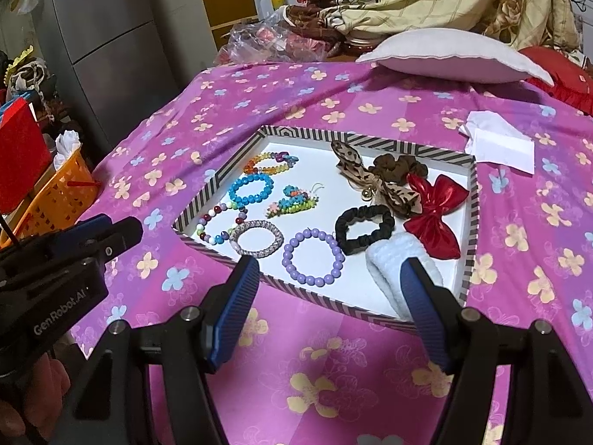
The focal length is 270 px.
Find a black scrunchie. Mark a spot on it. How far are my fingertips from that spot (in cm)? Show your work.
Where the fingertips would meet: pixel (329, 265), depth ~ 12.9 cm
Black scrunchie: pixel (364, 213), depth ~ 29.8 cm
Ahead = object depth - fingertip depth = 29.8 - 12.9 = 16.9 cm
Right of the fingertips ~ 4.1 cm
Down from the fingertips ~ -1.2 cm
Distance = sqrt(ahead**2 + right**2 + down**2) = sqrt(16.9**2 + 4.1**2 + (-1.2)**2) = 17.4 cm
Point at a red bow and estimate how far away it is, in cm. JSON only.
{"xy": [446, 195], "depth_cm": 28.9}
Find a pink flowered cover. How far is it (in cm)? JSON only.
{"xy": [350, 391], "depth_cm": 17.8}
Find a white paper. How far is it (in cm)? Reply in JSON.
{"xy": [495, 140], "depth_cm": 34.8}
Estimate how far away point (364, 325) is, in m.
0.22
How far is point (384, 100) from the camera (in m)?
0.51
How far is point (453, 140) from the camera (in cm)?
39.2
